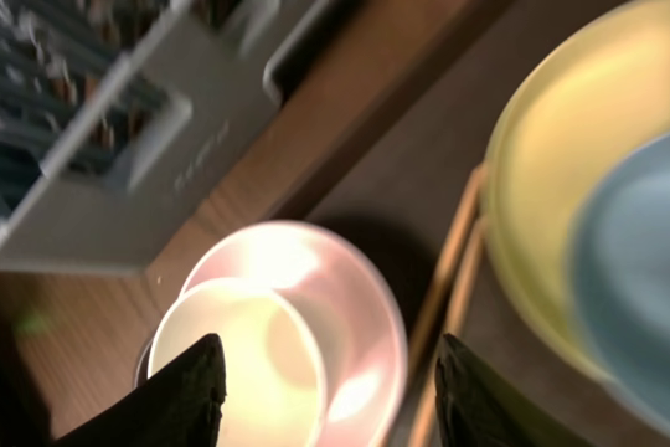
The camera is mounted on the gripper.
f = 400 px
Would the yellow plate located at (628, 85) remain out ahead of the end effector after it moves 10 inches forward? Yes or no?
No.
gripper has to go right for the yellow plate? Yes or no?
Yes.
